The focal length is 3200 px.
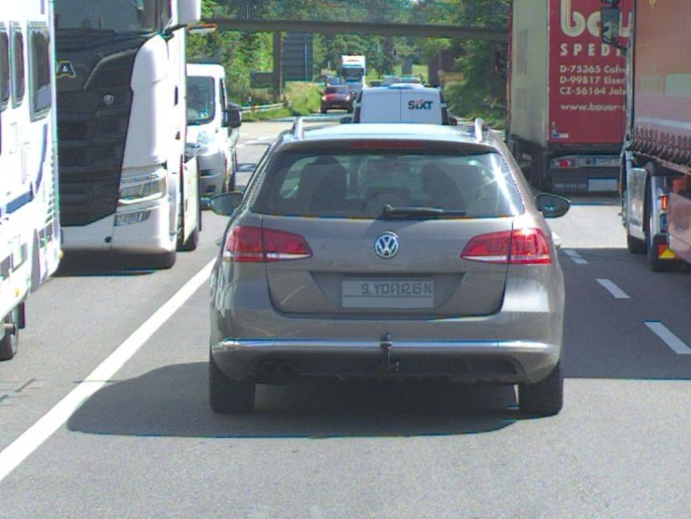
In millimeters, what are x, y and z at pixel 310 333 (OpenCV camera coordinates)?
(-161, 339, 14700)

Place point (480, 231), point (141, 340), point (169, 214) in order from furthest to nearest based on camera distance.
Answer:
point (169, 214) > point (141, 340) > point (480, 231)

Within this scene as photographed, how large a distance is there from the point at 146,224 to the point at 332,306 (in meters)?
14.1

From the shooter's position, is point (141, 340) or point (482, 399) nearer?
point (482, 399)

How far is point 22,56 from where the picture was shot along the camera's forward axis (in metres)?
17.3

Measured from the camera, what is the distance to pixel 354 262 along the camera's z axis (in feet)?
48.3

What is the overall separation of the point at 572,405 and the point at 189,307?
10.1 meters

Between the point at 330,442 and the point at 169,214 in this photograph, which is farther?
the point at 169,214

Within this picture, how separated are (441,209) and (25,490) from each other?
259cm

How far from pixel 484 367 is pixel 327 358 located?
0.72 metres

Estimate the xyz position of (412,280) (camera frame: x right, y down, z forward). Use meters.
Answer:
(0.35, 0.11, 16.74)

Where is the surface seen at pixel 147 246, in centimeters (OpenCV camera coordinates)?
(-177, -11, 2874)

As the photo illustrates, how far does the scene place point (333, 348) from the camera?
14.7m

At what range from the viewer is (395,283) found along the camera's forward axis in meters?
14.7

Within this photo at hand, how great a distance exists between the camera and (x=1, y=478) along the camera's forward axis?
537 inches

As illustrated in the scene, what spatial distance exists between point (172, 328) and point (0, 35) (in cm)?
596

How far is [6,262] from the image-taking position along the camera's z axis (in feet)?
56.5

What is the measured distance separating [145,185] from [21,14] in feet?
37.6

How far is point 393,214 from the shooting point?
14.9 meters

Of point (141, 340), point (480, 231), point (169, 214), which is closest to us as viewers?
point (480, 231)

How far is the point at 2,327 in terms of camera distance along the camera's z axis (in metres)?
17.2

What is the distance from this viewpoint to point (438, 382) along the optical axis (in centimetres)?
1469

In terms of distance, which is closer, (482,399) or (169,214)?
(482,399)
